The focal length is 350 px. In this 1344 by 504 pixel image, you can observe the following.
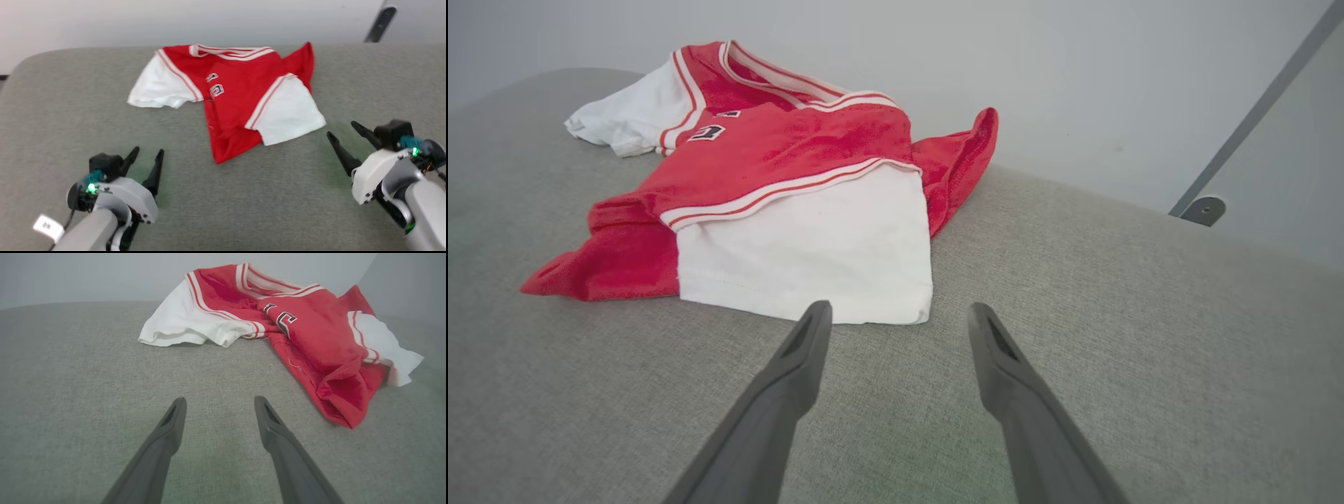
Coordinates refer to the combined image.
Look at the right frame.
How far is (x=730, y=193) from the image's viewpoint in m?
0.210

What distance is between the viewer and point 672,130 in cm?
29.0

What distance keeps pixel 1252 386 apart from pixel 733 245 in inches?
11.44

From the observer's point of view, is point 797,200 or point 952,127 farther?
point 952,127

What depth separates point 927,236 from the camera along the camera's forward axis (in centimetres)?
21.0

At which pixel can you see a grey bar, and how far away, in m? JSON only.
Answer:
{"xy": [1253, 120], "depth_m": 0.364}

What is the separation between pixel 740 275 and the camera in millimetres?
180

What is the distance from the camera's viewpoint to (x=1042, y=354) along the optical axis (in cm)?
18.4

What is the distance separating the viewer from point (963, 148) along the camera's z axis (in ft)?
0.830

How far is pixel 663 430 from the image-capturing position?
0.159 meters

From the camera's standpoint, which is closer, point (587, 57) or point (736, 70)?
point (736, 70)

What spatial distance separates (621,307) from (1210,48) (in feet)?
1.832

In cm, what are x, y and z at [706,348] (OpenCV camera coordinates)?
(-10.1, 3.8, 18.3)

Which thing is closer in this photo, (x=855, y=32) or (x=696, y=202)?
(x=696, y=202)

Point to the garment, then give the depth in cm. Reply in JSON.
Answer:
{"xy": [811, 237], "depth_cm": 19.9}

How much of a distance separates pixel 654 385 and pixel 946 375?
148mm

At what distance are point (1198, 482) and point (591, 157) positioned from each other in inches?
18.56

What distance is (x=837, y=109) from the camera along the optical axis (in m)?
0.278

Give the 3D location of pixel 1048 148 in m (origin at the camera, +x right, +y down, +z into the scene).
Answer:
(0.206, -0.176, 0.467)
